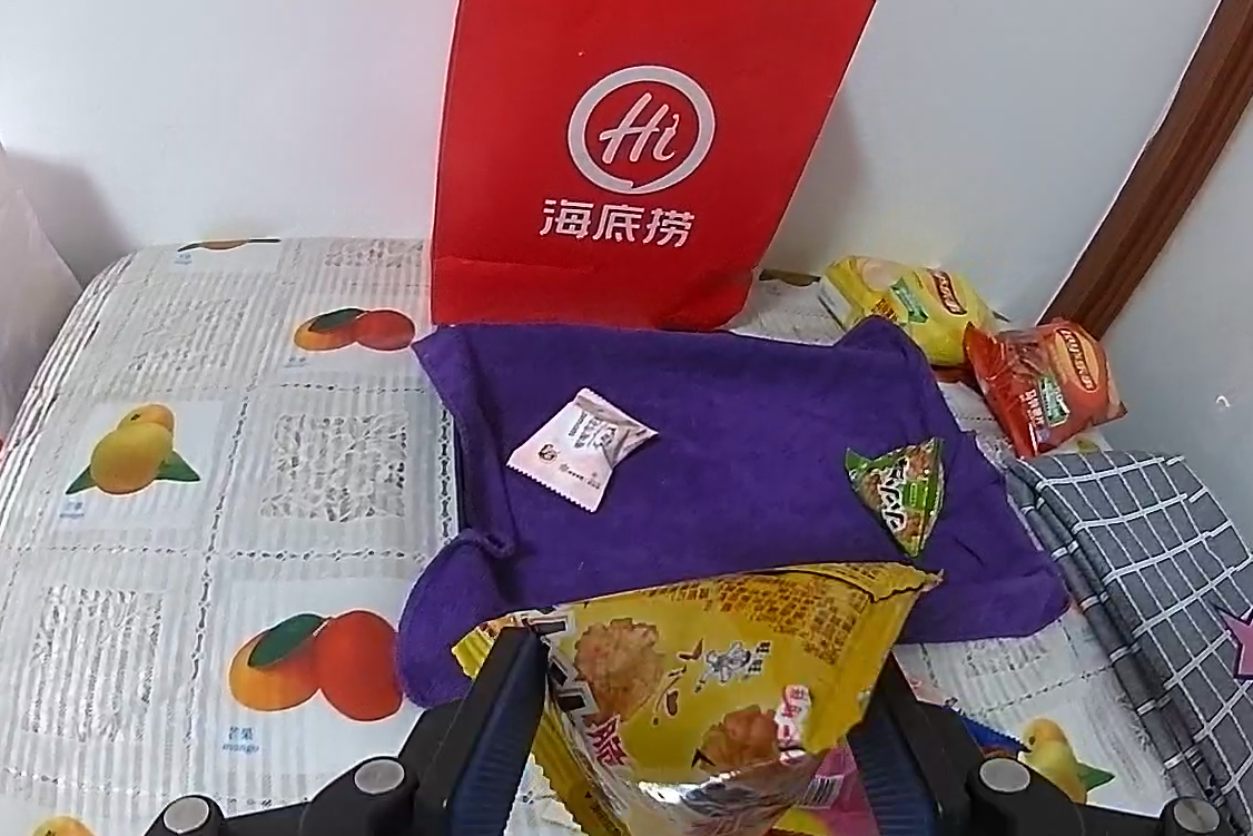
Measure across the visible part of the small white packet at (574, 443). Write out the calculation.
True span ≈ 4.6 cm
Endpoints: (547, 421), (611, 472)
Span in the image = √((611 − 547)² + (472 − 421)²) = 82 px
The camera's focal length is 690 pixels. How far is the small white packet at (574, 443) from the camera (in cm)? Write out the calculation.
Distance = focal length × true span ÷ span in the image = 690 × 4.6 ÷ 82 = 38.7 cm
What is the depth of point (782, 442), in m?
0.442
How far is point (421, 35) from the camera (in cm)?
37.4
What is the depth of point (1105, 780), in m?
0.325
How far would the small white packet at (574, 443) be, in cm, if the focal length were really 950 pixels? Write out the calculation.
Distance = focal length × true span ÷ span in the image = 950 × 4.6 ÷ 82 = 53.3 cm
